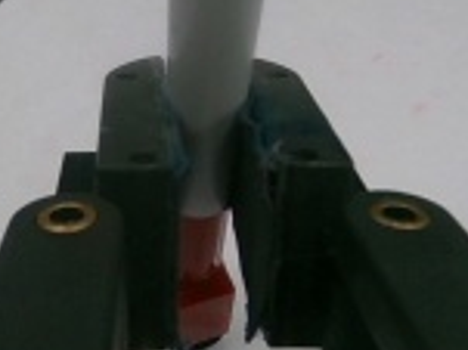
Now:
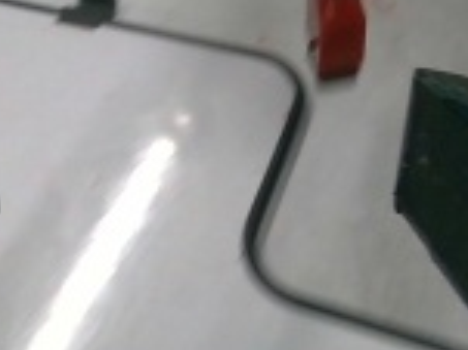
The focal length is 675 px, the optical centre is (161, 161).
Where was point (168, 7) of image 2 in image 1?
out of view
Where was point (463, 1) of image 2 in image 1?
out of view
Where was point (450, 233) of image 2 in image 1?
on the gripper
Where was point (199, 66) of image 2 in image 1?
out of view
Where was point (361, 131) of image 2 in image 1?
out of view
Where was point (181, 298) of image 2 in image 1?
out of view
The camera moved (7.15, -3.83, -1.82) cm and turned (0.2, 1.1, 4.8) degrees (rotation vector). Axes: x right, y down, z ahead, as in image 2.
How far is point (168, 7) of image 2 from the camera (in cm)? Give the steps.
Match in image 1: out of view, so can't triangulate
Estimated depth ≈ 25.3 cm
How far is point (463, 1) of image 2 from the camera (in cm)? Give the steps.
Match in image 1: out of view, so can't triangulate
Estimated depth ≈ 23.8 cm
